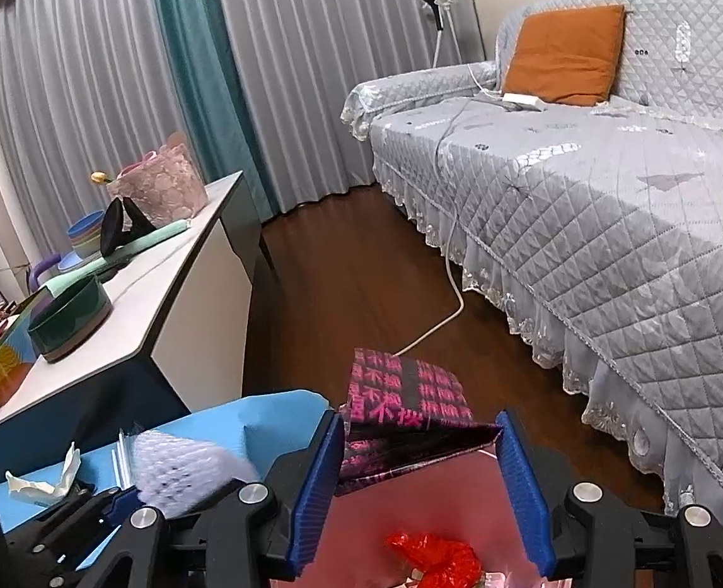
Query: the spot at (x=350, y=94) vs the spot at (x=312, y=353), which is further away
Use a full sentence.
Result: For the spot at (x=350, y=94) versus the spot at (x=312, y=353), the deeper object is the spot at (x=350, y=94).
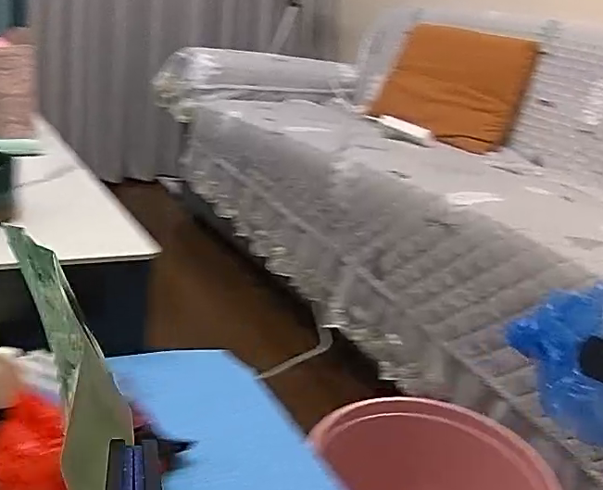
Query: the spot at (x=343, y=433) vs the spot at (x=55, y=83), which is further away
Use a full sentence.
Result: For the spot at (x=343, y=433) versus the spot at (x=55, y=83), the deeper object is the spot at (x=55, y=83).
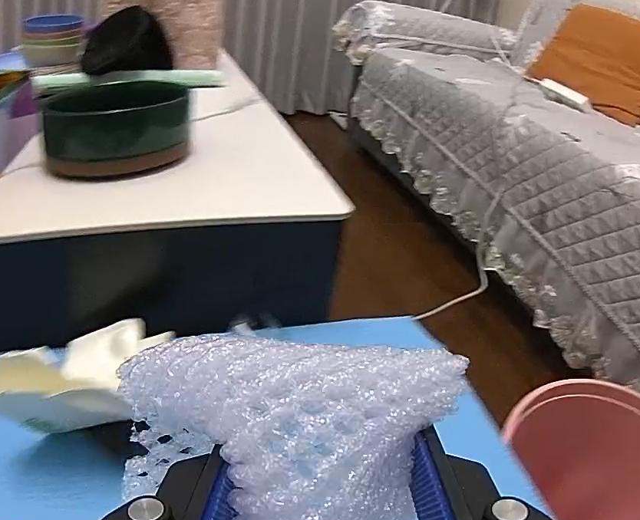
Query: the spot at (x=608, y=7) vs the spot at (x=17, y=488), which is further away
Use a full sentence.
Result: For the spot at (x=608, y=7) versus the spot at (x=17, y=488), the deeper object is the spot at (x=608, y=7).
